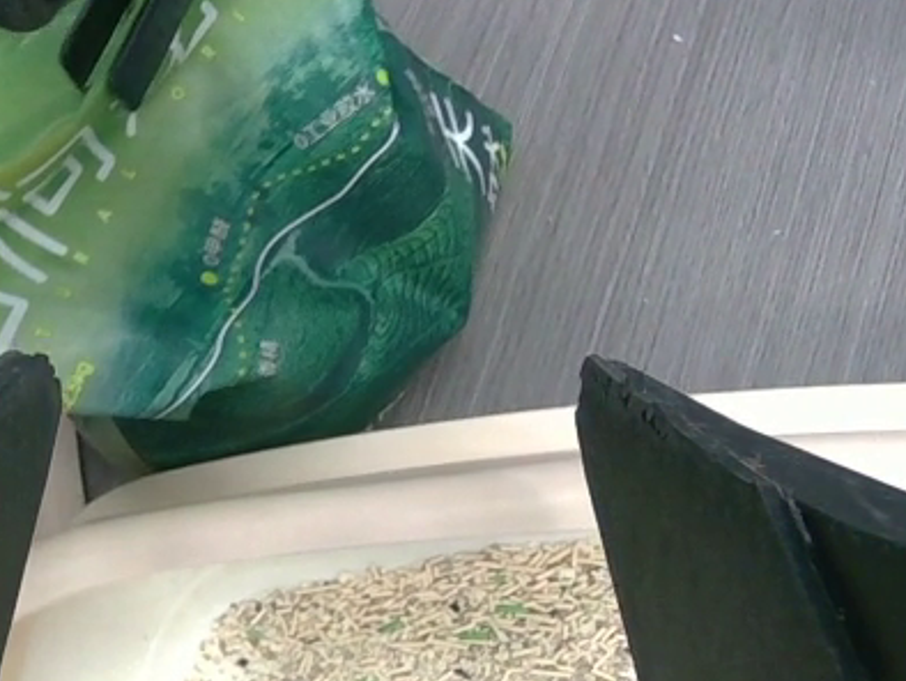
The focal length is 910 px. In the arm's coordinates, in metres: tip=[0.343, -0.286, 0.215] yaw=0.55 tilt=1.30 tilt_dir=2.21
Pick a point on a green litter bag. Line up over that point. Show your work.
Green litter bag: pixel (237, 258)
Where the gripper would land: (493, 525)
Offset right in the image ≈ -0.052 m
Offset up in the image ≈ 0.063 m
Image right, in the arm's axes = (cos(yaw), sin(yaw)) = (cos(0.55), sin(0.55)) = (0.853, 0.523)
Image up, in the arm's axes = (-sin(yaw), cos(yaw)) = (-0.523, 0.853)
Move = offset right × image right + offset up × image up = -0.052 × (0.853, 0.523) + 0.063 × (-0.523, 0.853) = (-0.077, 0.027) m
Target = tip + move = (0.343, -0.286) + (-0.077, 0.027) = (0.266, -0.259) m
Length of the move = √((-0.077)² + 0.027²) = 0.082 m
Lined up already (within 0.02 m)? 0.082 ≥ 0.02, so no
